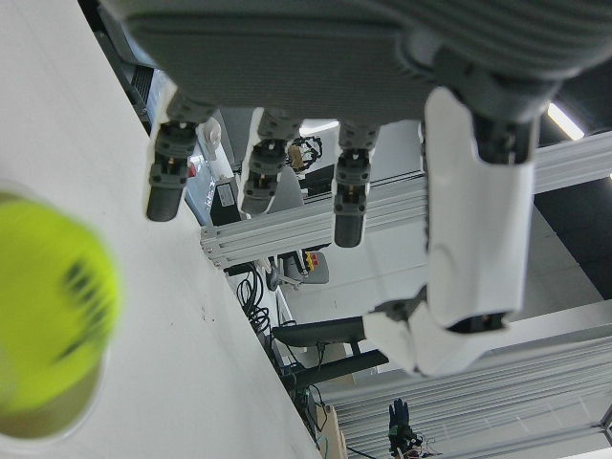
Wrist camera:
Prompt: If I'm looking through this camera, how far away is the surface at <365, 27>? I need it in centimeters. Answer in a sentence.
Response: In this image, the depth of the surface at <365, 27> is roughly 7.4 cm.

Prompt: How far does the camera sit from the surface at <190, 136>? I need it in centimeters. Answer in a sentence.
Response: The camera is separated from the surface at <190, 136> by 18.0 cm.

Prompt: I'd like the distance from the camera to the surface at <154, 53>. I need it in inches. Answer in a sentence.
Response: The distance from the camera to the surface at <154, 53> is 3.2 in.

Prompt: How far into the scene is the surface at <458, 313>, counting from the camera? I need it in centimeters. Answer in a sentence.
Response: The camera is separated from the surface at <458, 313> by 8.4 cm.

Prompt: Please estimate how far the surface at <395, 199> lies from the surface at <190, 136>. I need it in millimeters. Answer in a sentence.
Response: As the crow flies, the surface at <395, 199> to the surface at <190, 136> is 571 mm.

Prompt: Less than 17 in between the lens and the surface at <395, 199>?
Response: No.

